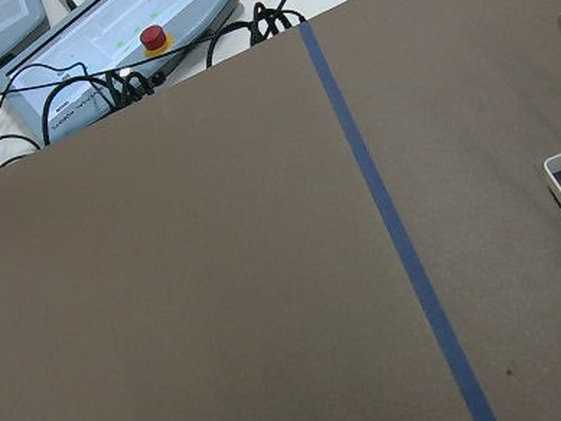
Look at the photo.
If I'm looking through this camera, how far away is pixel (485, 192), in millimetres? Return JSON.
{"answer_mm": 405}

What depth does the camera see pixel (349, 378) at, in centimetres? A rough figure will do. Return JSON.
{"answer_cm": 37}

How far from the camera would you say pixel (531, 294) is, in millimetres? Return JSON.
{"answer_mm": 359}

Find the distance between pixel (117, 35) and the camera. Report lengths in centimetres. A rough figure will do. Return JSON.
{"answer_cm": 80}

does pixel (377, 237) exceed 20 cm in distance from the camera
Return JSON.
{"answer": true}

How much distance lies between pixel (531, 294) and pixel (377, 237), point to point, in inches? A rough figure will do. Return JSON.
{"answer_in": 4}

